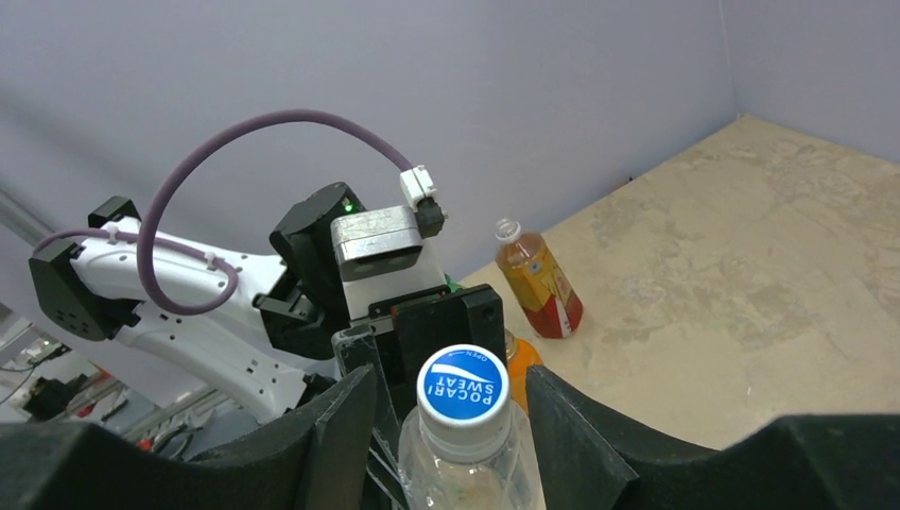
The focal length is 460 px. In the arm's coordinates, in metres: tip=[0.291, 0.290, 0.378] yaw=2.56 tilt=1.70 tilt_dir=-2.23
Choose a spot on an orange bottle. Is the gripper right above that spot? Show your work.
Orange bottle: pixel (548, 300)
Going straight down, the gripper lands at: (451, 375)
Gap right in the image: about -0.006 m, ignoring height (the point only appears right of the landing spot because of the viewpoint)
Gap up in the image: about 0.349 m
Image right, in the arm's axes = (cos(yaw), sin(yaw)) = (cos(2.56), sin(2.56)) = (-0.836, 0.549)
Image up, in the arm's axes = (-sin(yaw), cos(yaw)) = (-0.549, -0.836)
Move = gap right * image right + gap up * image up = -0.006 * (-0.836, 0.549) + 0.349 * (-0.549, -0.836) = (-0.187, -0.295) m
Goal = tip + move = (0.291, 0.290) + (-0.187, -0.295) = (0.104, -0.005) m
Length of the move = sqrt((-0.187)^2 + (-0.295)^2) = 0.349 m
Lined up (within 0.02 m)? 0.349 >= 0.02, so no
